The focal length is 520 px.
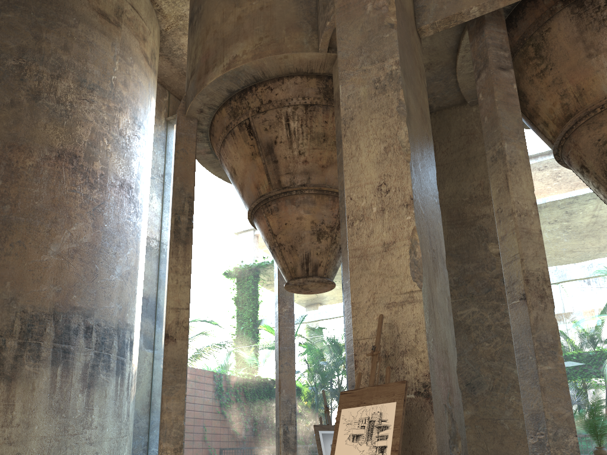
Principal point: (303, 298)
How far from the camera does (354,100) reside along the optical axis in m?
5.01

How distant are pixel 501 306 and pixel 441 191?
6.84 ft

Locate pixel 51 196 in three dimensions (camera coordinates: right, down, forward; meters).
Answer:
(-4.42, -1.78, 9.13)

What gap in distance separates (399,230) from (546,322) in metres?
1.91

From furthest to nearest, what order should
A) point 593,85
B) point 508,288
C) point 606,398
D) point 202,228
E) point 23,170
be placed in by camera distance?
1. point 606,398
2. point 202,228
3. point 23,170
4. point 593,85
5. point 508,288

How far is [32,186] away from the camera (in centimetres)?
899

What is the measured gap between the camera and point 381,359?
3889 mm

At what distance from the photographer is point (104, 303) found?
9543 millimetres

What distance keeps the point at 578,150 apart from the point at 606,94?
72 centimetres

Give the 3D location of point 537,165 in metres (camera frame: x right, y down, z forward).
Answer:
(17.87, -10.11, 39.80)

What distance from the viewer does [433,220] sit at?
5.07 metres

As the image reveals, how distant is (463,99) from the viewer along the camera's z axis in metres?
8.29

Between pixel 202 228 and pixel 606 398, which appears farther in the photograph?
pixel 606 398

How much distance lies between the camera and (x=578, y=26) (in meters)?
5.99

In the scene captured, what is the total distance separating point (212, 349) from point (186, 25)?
28497mm

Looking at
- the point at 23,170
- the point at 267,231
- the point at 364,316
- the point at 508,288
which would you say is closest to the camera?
the point at 364,316

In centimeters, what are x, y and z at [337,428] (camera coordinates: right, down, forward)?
(26, 98, 390)

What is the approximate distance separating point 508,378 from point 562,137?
10.7 ft

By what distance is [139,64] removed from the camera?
11.6 metres

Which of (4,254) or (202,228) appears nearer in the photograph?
(4,254)

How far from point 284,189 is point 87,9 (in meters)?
6.46

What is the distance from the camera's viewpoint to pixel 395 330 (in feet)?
13.9

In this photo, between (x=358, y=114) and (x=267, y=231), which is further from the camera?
(x=267, y=231)
